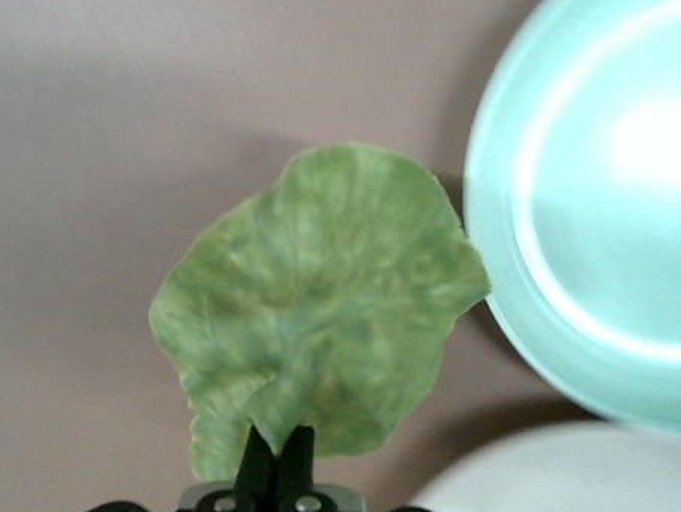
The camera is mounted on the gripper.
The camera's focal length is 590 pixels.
Identify whichever of the lettuce seen at (320, 297) and the mint-green plate seen at (654, 176) lies farther from the camera.
the mint-green plate
From where the camera is, is the point at (264, 430) the more distant one compared to the point at (294, 126)? Yes or no?
no
Order the point at (77, 329) and the point at (386, 294) by distance to the camera: which is closest?
the point at (386, 294)
Please estimate how far the point at (77, 329) lies from the lettuce seen at (320, 297).
approx. 17.5 centimetres
Say whether the point at (424, 329) is located less than 10 centimetres from the camera that shot this. Yes or no?
no
What's the as-the-crow-flies distance from the mint-green plate seen at (654, 176) to the point at (294, 126)?
approx. 14.5 centimetres
What's the camera depth reading for the point at (368, 324)?
approx. 16.1 centimetres
